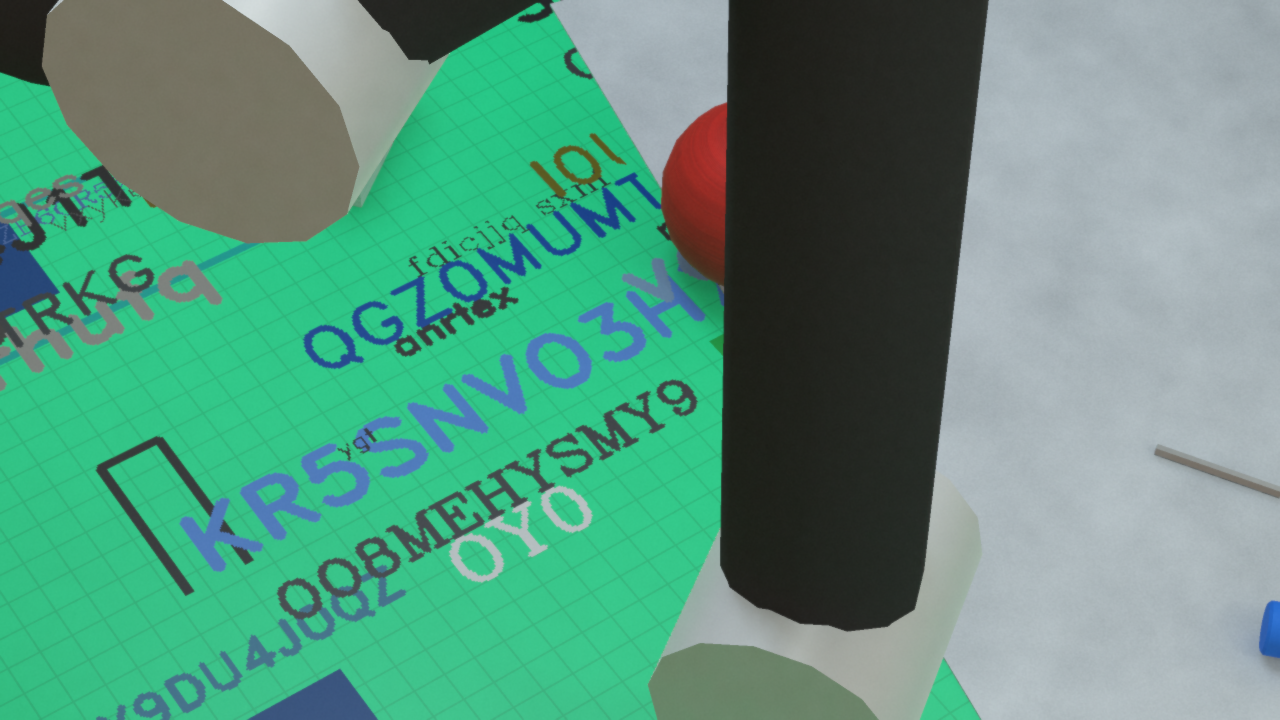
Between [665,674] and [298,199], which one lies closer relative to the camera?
[298,199]

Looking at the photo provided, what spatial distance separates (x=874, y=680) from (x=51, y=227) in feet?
1.399

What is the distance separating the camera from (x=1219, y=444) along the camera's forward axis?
0.917 meters

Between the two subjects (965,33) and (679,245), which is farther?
(679,245)

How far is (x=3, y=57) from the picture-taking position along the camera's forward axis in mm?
563

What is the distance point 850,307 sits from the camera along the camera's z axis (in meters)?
0.575

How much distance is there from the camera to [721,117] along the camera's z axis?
92.5cm

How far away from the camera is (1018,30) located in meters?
1.048

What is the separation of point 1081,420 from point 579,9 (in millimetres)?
269

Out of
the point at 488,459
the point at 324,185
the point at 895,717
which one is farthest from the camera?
the point at 488,459

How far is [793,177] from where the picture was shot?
551mm

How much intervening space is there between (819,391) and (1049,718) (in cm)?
28.3

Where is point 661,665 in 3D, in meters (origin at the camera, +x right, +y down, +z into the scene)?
(0.006, 0.078, 0.683)

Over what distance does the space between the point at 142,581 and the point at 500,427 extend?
0.435ft

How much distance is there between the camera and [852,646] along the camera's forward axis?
0.666m

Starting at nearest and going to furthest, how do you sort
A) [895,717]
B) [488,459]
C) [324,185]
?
1. [324,185]
2. [895,717]
3. [488,459]

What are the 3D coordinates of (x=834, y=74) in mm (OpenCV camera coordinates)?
(38, -56, 524)

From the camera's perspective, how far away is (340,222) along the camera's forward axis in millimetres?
973

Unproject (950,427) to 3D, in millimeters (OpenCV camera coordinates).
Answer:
(107, 23, 918)

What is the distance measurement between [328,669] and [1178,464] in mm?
297

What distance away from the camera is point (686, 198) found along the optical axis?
3.016ft

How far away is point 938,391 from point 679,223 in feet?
1.041
